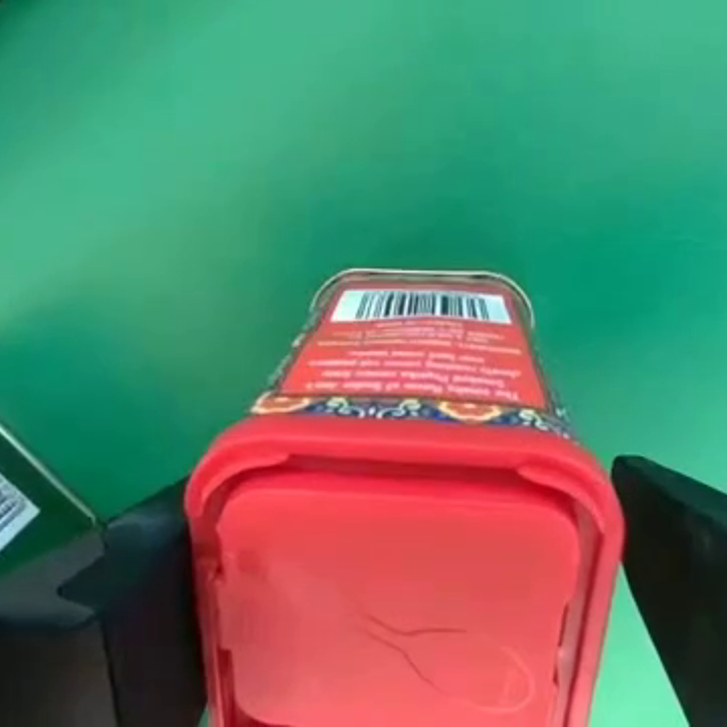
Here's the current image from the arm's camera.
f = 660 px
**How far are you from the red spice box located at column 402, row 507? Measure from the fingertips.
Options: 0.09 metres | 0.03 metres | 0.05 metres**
0.03 metres

